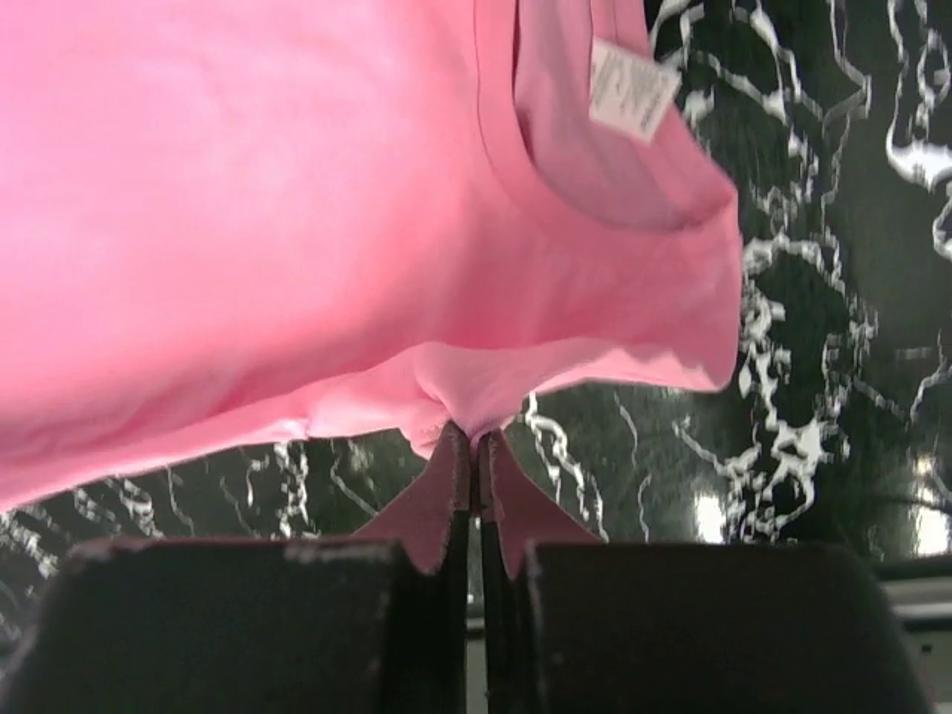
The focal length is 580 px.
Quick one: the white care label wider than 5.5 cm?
No
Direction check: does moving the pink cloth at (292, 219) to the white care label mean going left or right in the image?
Right
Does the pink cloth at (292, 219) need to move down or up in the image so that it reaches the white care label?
Up
